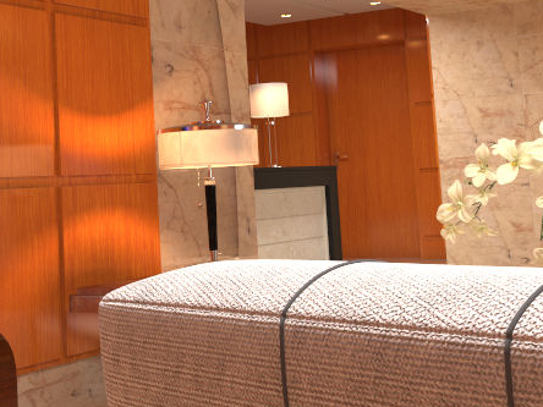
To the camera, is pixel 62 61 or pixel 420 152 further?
pixel 420 152

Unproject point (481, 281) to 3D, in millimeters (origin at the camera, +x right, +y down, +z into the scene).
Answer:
(101, 37, 549)

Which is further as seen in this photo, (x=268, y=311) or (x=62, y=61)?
(x=62, y=61)

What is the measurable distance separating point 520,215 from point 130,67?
6.96 m

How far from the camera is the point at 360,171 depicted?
1416 cm

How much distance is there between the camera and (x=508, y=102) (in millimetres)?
11474

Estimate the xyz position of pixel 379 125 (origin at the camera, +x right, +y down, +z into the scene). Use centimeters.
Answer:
(138, -100, 1399)

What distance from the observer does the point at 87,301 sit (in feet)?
15.2

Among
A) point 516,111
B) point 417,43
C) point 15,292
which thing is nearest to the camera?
point 15,292

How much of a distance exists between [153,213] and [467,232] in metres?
6.80

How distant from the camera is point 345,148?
46.7 feet

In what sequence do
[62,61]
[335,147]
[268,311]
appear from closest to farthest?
[268,311] < [62,61] < [335,147]

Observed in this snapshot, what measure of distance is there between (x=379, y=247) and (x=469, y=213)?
12.0 metres

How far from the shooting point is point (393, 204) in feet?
45.8

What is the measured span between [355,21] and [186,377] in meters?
13.3

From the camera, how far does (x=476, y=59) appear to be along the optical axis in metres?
11.6

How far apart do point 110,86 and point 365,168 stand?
29.9 ft

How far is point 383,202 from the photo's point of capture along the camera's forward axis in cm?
1402

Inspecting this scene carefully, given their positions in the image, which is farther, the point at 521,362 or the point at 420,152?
the point at 420,152

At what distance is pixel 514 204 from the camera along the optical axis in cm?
1151

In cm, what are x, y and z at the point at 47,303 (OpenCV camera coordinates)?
(-98, 44, 478)

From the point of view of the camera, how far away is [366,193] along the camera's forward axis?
1413cm

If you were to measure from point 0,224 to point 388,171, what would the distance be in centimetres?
981
